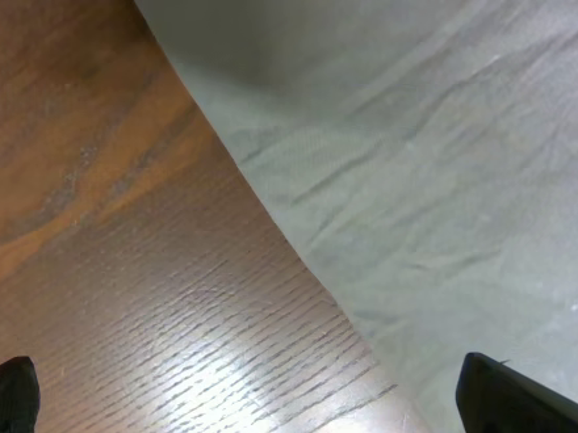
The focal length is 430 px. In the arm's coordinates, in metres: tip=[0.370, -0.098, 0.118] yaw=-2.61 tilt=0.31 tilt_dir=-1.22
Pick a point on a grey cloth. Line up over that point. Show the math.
Grey cloth: pixel (442, 129)
Spot straight below the gripper: (231, 272)
Error right in the image ≈ 0.094 m
Error up in the image ≈ 0.070 m
Image right, in the arm's axes = (cos(yaw), sin(yaw)) = (cos(-2.61), sin(-2.61)) = (-0.862, -0.507)
Image up, in the arm's axes = (-sin(yaw), cos(yaw)) = (0.507, -0.862)
Move = error right * image right + error up * image up = 0.094 * (-0.862, -0.507) + 0.070 * (0.507, -0.862) = (-0.046, -0.108) m
New position = tip + move = (0.370, -0.098) + (-0.046, -0.108) = (0.324, -0.206) m
Length of the move = sqrt((-0.046)^2 + (-0.108)^2) = 0.117 m
Lined up to begin with (within 0.02 m)? 0.117 >= 0.02, so no
